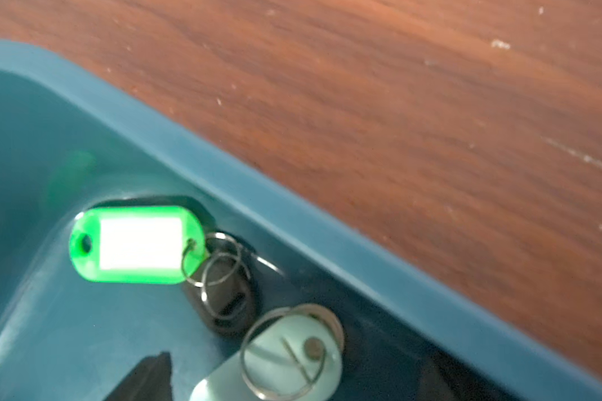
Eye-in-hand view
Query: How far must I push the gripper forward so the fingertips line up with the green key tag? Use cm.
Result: ~2.8cm.
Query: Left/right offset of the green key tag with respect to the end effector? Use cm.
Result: Left: 4.5cm.
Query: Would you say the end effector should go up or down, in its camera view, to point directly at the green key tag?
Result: Up.
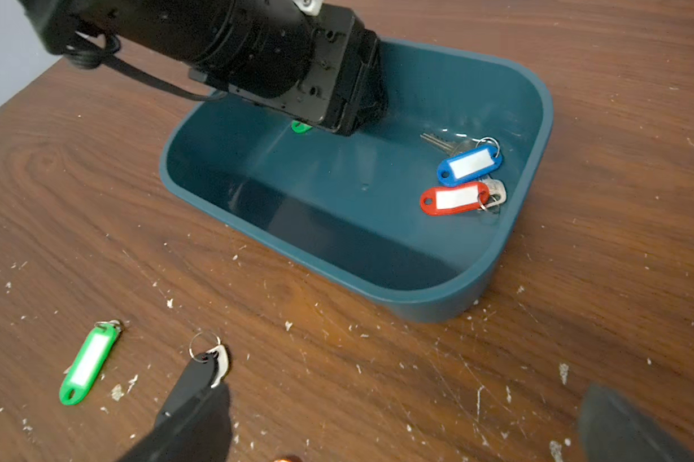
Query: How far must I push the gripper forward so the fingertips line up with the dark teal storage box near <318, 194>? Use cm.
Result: ~21.4cm.
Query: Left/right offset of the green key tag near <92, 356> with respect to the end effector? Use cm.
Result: Left: 21.1cm.
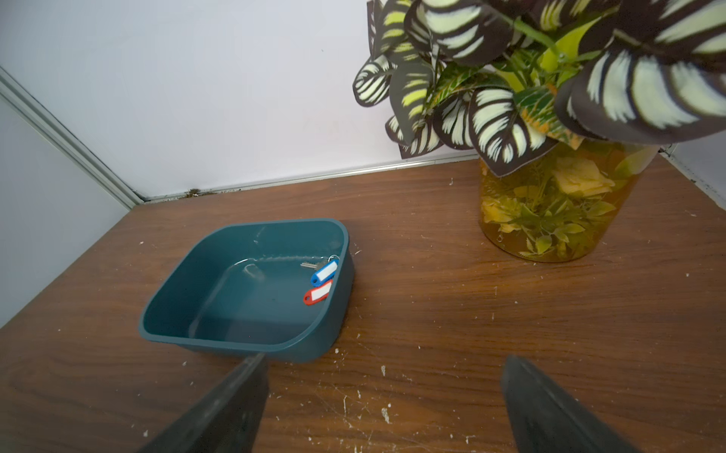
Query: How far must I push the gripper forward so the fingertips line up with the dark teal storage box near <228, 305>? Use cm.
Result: ~22.2cm.
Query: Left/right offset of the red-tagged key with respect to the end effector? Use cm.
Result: Left: 7.9cm.
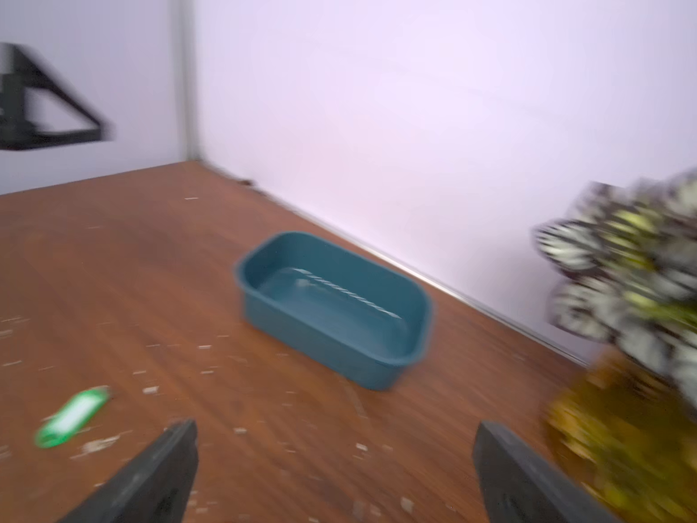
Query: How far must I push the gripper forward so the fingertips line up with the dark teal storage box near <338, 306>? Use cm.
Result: ~33.5cm.
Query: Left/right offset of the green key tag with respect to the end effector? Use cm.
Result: Left: 23.3cm.
